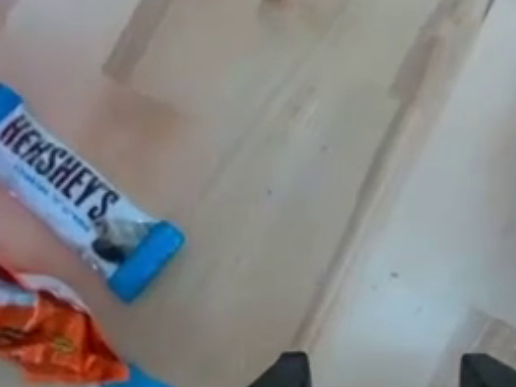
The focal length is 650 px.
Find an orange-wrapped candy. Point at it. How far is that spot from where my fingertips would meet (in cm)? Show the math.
Where the fingertips would meet: pixel (388, 380), depth ≈ 11.0 cm
Orange-wrapped candy: pixel (12, 314), depth ≈ 22.2 cm
Forward = object depth − fingertip depth = 22.2 − 11.0 = 11.2 cm
Right of the fingertips ≈ -12.0 cm
Down from the fingertips ≈ -0.3 cm
Total distance = √(forward² + right² + down²) = √(11.2² + (-12.0)² + (-0.3)²) = 16.4 cm
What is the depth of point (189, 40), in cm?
26.4
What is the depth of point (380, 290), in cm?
25.9
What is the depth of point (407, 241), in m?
0.26
